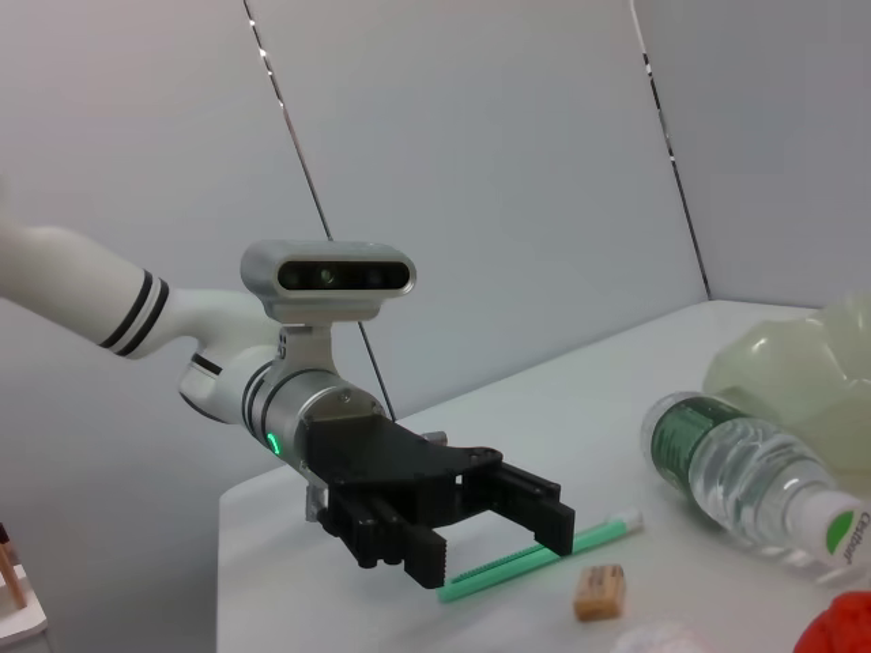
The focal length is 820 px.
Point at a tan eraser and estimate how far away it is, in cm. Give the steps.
Position in the image: (599, 592)
Opposite edges: (575, 595), (625, 590)
Span in the image = sqrt((625 - 575)^2 + (595 - 590)^2) = 50 px
Physical span ≈ 2.5 cm
Depth = focal length * physical span / span in the image = 820 * 2.5 / 50 = 41.0 cm
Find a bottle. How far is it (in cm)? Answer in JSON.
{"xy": [749, 470], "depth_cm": 41.4}
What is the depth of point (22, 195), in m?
0.782
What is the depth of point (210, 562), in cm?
86.2
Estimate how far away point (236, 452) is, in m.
0.863
